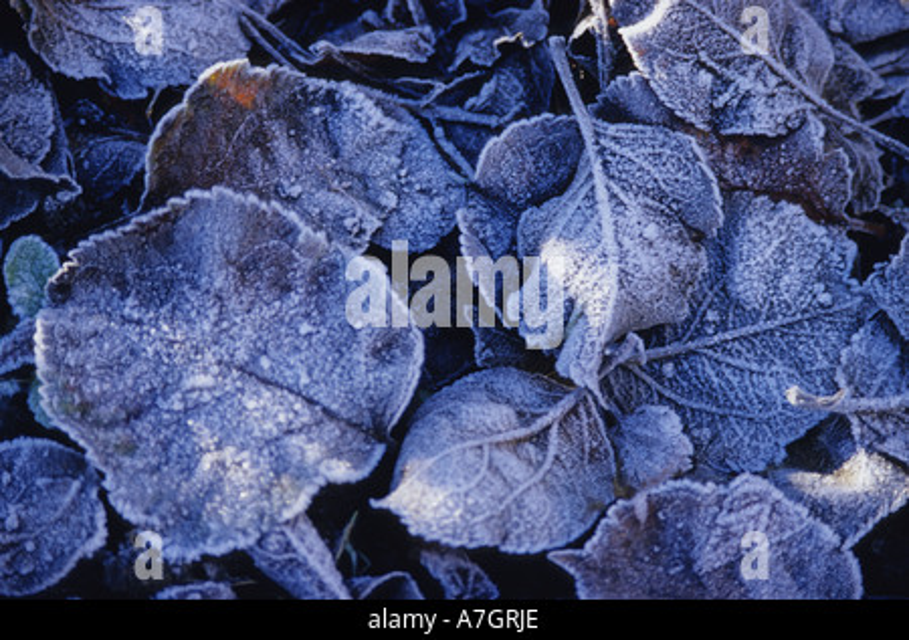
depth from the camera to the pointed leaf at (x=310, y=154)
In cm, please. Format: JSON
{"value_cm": 21}
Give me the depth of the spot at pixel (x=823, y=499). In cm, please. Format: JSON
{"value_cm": 19}
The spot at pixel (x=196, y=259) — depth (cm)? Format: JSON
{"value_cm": 19}
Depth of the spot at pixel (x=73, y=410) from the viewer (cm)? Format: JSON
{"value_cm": 19}
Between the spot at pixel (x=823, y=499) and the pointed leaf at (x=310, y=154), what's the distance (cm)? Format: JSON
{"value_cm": 10}
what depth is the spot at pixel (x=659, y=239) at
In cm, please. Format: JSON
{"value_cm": 20}
